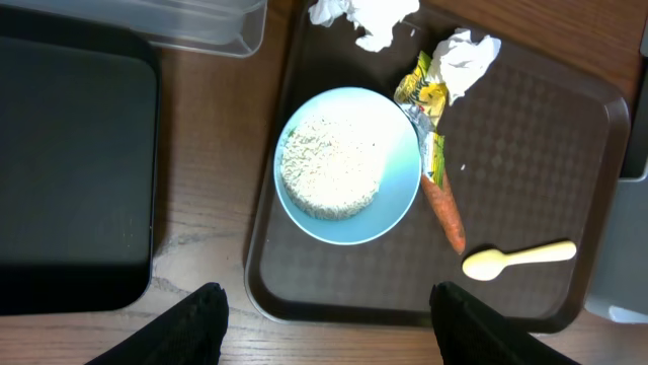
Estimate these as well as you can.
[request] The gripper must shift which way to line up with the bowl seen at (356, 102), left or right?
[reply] For alignment with the bowl seen at (356, 102), the direction of travel is right.
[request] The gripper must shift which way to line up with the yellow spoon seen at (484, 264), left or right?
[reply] For alignment with the yellow spoon seen at (484, 264), the direction of travel is right.
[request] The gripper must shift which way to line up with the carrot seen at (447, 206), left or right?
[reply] For alignment with the carrot seen at (447, 206), the direction of travel is right.
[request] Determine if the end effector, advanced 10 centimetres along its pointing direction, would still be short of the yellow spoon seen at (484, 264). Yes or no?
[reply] yes
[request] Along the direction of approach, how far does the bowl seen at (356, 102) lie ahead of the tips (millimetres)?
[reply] Moving straight along its axis, the tool tip reaches the level of the bowl seen at (356, 102) after 191 millimetres.
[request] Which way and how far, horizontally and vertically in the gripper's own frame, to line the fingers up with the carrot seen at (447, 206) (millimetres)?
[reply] Aligning the claw with the carrot seen at (447, 206) in gripper coordinates takes 114 millimetres to the right and 83 millimetres down.
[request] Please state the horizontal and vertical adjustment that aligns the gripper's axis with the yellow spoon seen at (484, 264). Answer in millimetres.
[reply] The sideways and vertical offset from the gripper's axis to the yellow spoon seen at (484, 264) is 169 millimetres to the right and 157 millimetres down.
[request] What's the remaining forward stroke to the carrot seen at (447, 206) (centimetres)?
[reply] The fingertips would come level with the carrot seen at (447, 206) after a forward move of 19.8 centimetres.
